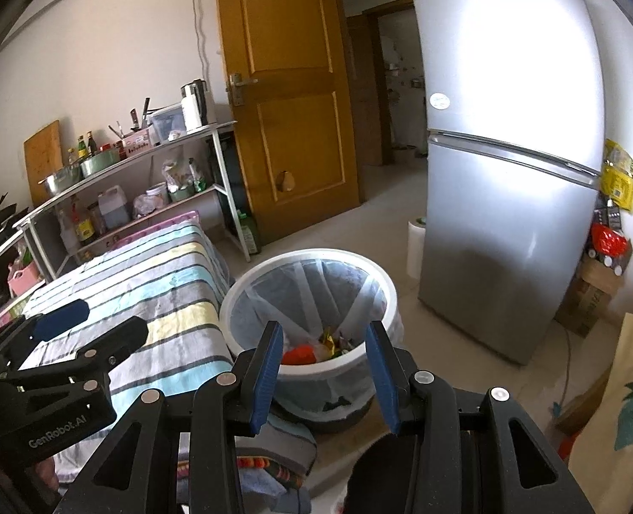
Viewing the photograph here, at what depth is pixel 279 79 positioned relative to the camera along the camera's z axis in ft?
3.76

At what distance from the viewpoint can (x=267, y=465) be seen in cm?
15.2

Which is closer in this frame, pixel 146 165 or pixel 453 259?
pixel 453 259

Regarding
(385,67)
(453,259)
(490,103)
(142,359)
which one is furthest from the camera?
(385,67)

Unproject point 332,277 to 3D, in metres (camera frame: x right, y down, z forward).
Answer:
(0.027, 0.036, 0.450)

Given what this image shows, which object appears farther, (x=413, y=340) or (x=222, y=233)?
(x=222, y=233)

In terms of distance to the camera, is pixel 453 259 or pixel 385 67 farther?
pixel 385 67

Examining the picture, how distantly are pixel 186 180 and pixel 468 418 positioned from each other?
1.49m

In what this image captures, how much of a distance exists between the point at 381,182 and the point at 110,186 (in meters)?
2.13

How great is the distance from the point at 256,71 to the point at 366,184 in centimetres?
143.5

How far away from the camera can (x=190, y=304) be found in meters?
0.30

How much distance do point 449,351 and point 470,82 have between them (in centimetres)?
77.9

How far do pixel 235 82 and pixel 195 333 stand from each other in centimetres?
125.2

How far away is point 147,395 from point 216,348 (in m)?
0.19

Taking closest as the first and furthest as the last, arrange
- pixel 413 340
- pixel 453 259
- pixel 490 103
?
pixel 490 103, pixel 453 259, pixel 413 340

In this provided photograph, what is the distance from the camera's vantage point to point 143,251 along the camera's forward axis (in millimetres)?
472

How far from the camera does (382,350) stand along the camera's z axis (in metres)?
0.09

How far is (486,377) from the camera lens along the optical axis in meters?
0.61

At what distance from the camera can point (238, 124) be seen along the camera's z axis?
3.771ft

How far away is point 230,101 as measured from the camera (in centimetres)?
107.7

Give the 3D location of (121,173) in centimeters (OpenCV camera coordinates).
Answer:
(-110.7, -48.1, 112.6)

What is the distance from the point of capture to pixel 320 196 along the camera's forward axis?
1.60 meters

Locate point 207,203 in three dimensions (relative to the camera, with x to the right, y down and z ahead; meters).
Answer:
(-0.648, -0.320, 1.445)
